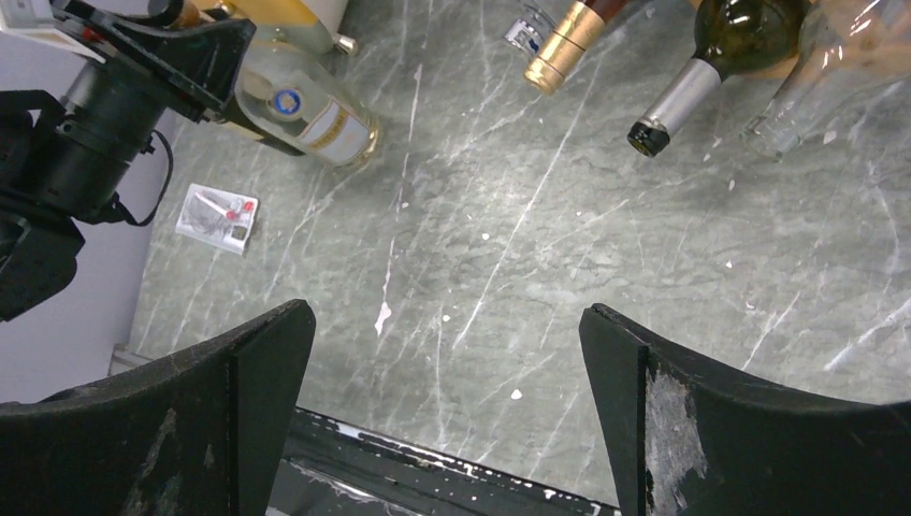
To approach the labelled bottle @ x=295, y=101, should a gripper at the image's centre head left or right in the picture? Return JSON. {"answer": "left"}
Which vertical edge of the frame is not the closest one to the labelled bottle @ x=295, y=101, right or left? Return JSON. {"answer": "right"}
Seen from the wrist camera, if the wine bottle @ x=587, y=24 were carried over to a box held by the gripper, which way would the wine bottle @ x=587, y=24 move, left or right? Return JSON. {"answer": "left"}
